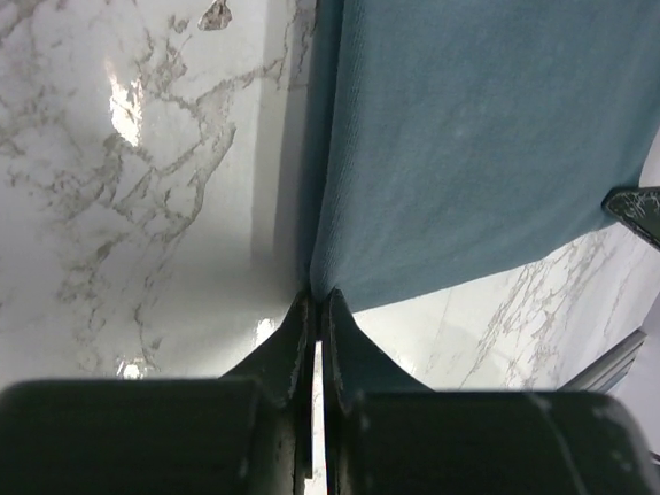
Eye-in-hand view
Which of point [615, 422] and point [230, 193] is at the greater distance from the camera? Point [230, 193]
What's the depth to point [41, 63]? No need to be exact. 81 millimetres
how about point [506, 241], is it farther than 480 millimetres from the camera No
At what distance from the camera does point [595, 186] appear? No need to be exact. 254 millimetres
